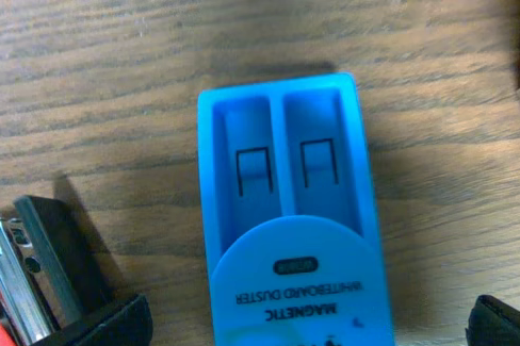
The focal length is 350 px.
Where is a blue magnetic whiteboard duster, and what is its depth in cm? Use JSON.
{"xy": [303, 318], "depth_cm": 9.7}
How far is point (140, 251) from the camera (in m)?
0.13
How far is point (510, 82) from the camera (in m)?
0.13
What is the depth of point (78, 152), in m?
0.13
